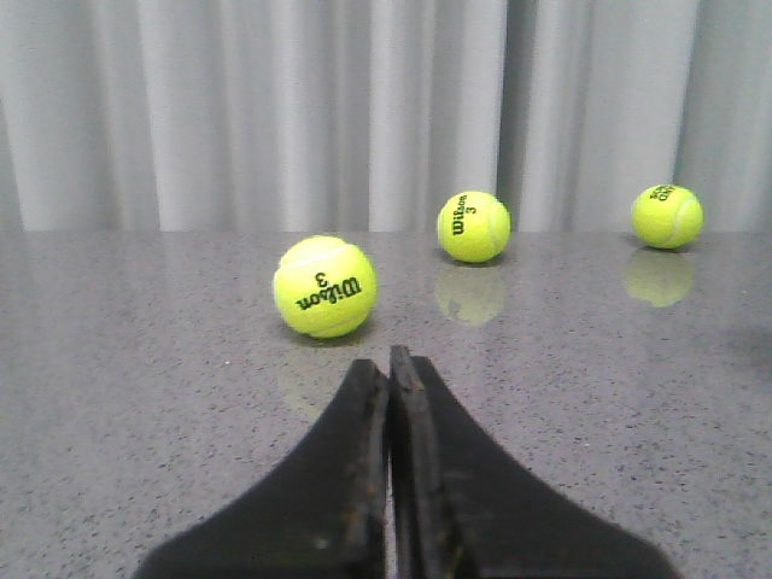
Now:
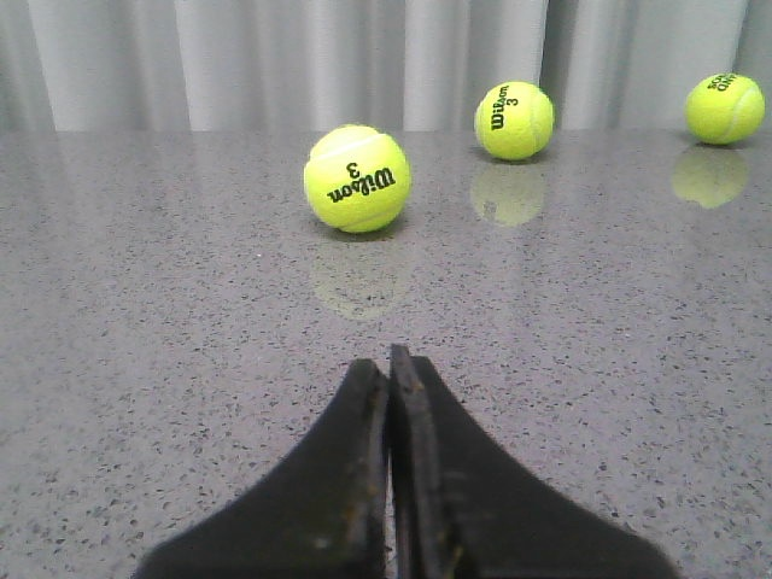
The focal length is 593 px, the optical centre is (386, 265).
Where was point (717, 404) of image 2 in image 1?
[672, 516]
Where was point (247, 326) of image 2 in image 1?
[214, 439]
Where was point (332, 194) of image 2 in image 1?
[300, 302]
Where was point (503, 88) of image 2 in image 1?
[462, 197]
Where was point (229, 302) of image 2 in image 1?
[196, 413]
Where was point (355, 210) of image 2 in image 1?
[323, 317]
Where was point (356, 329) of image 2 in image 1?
hidden
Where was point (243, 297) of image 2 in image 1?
[210, 408]
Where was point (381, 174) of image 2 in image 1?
[348, 283]
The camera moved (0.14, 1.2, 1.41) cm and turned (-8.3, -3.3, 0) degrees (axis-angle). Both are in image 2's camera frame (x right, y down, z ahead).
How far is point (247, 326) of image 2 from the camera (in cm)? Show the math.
Match in image 1: (214, 439)
Lens distortion: small
With the camera's turn undone = (214, 439) rotated by (8.3, 3.3, 0) degrees = (255, 347)
Disparity in y = 347 - 326 = 21 px
Pixels from centre = 347 - 265 = 82 px
Depth = (focal length * move down - pixels from centre * move ahead) / disparity = (593 * 1.2 - 82 * 1.41) / 21 = (711.6 - 115.62) / 21 = 595.98 / 21 = 28.4 cm
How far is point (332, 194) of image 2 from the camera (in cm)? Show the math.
Match in image 1: (300, 302)
Lens distortion: small
With the camera's turn undone = (300, 302) rotated by (8.3, 3.3, 0) degrees = (335, 216)
Disparity in y = 216 - 194 = 22 px
Pixels from centre = 216 - 265 = -49 px
Depth = (focal length * move down - pixels from centre * move ahead) / disparity = (593 * 1.2 - (-49) * 1.41) / 22 = (711.6 - (-69.09)) / 22 = 780.69 / 22 = 35.5 cm
